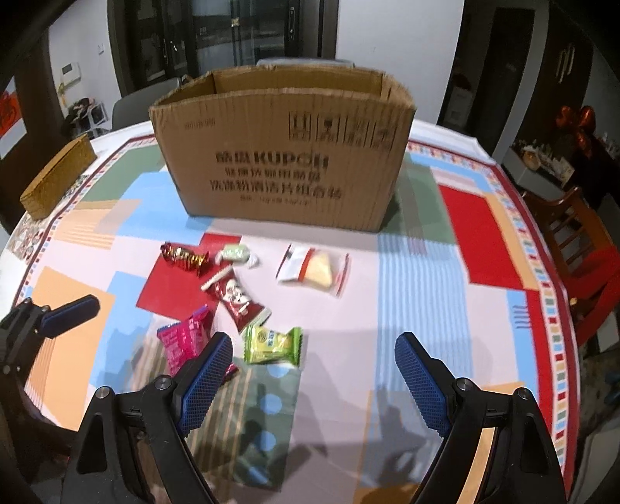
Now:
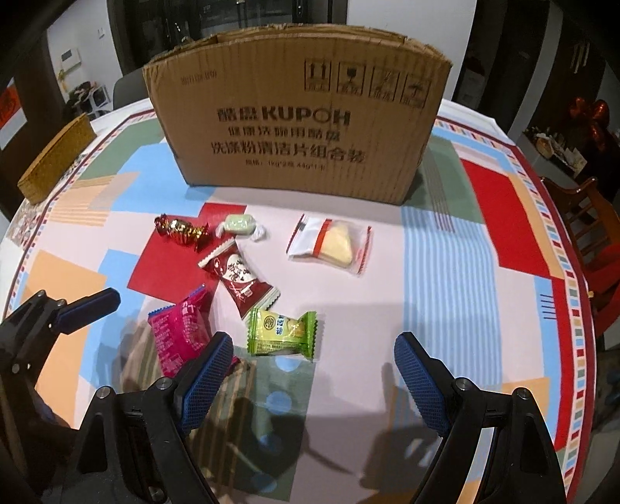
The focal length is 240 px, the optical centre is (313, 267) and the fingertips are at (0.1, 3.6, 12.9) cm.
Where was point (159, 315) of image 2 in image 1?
[167, 330]
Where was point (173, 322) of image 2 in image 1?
[181, 335]
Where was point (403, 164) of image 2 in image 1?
[376, 198]
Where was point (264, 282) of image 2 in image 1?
[258, 303]
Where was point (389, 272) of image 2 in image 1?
[365, 293]
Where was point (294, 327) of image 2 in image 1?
[283, 340]
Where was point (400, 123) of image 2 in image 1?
[372, 164]
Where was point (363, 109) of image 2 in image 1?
[339, 154]
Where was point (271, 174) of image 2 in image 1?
[263, 208]
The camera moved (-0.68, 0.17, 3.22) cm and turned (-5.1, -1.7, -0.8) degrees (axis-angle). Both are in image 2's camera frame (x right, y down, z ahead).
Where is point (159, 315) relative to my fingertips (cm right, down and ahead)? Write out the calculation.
In image 1: (167, 330)
Lens distortion: large, but it has little effect on this depth
Corrected for the turn = (167, 330) rotated by (5.1, 1.7, 0.8) degrees = (178, 305)
Parallax in x = 178 - 159 = 19 px
Pixels from centre = 178 - 313 = -135 px
Depth = (focal length · move right - pixels from centre · move ahead) / parallax = (240 · (-0.68) - (-135) · 3.22) / 19 = (-163.2 - (-434.7)) / 19 = 271.5 / 19 = 14.3 cm
Right of the camera ≈ -11.1 cm
Down from the camera ≈ 3.4 cm
From the fingertips = (right, down, depth) - fingertips = (-11.1, 3.4, 14.3) - (0.1, 3.6, 12.9) = (-11.2, -0.2, 1.4) cm
Between the fingers? no
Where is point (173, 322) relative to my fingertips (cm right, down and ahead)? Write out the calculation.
In image 1: (181, 335)
Lens distortion: too large to triangulate
Estimated depth ≈ 13.1 cm
Right of the camera ≈ -9.0 cm
Down from the camera ≈ 3.5 cm
From the fingertips = (right, down, depth) - fingertips = (-9.0, 3.5, 13.1) - (0.1, 3.6, 12.9) = (-9.1, -0.1, 0.2) cm
Between the fingers? no
